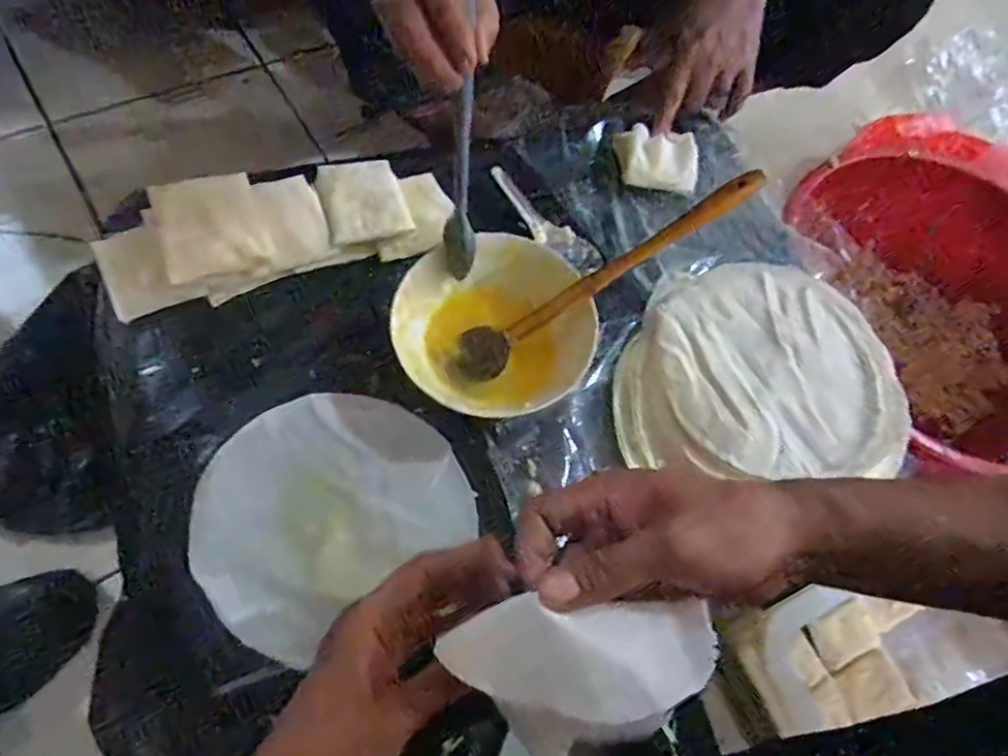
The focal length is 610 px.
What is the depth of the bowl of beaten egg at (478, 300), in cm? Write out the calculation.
Endpoints: (389, 325), (598, 325)
Real span ≈ 16.3 cm
Span in pixels = 598 - 389 = 209 px
Distance from the camera = focal length * real span / span in pixels = 610 * 16.3 / 209 = 47.6 cm
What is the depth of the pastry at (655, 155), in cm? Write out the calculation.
Endpoints: (614, 154), (698, 154)
Real span ≈ 8.4 cm
Span in pixels = 698 - 614 = 84 px
Distance from the camera = focal length * real span / span in pixels = 610 * 8.4 / 84 = 61.0 cm
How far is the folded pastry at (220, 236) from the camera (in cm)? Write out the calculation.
Endpoints: (162, 248), (272, 227)
Real span ≈ 8.3 cm
Span in pixels = sqrt((272 - 162)^2 + (248 - 227)^2) = 112 px
Distance from the camera = focal length * real span / span in pixels = 610 * 8.3 / 112 = 45.2 cm
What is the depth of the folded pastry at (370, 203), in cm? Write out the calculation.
Endpoints: (351, 163), (376, 241)
Real span ≈ 6.9 cm
Span in pixels = sqrt((376 - 351)^2 + (241 - 163)^2) = 82 px
Distance from the camera = focal length * real span / span in pixels = 610 * 6.9 / 82 = 51.3 cm
